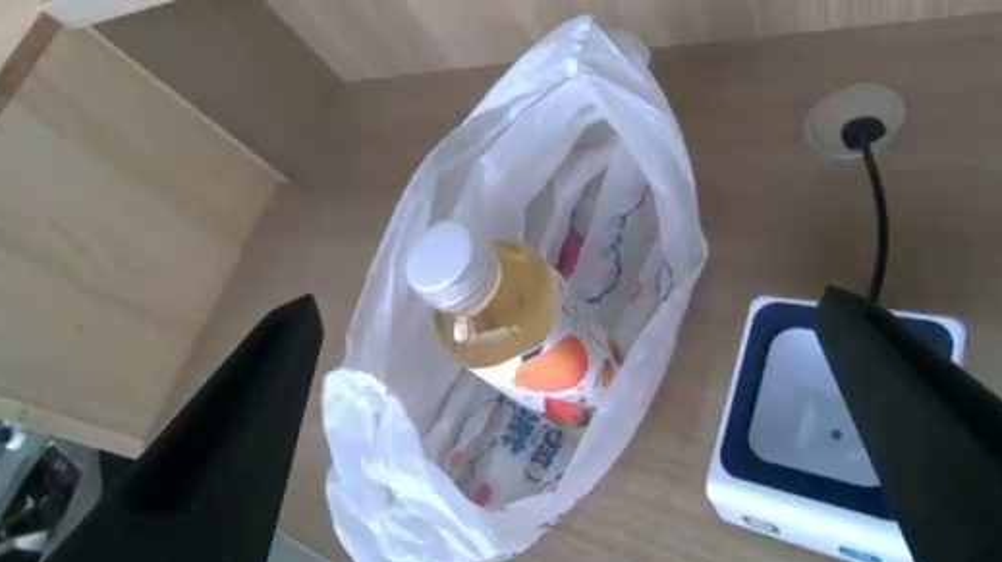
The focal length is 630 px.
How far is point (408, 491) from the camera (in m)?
0.317
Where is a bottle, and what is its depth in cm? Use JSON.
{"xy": [518, 327], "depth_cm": 29.5}
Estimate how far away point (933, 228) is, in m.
0.361
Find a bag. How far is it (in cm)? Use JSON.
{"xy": [556, 172], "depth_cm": 48.6}
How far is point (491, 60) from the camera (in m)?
0.614
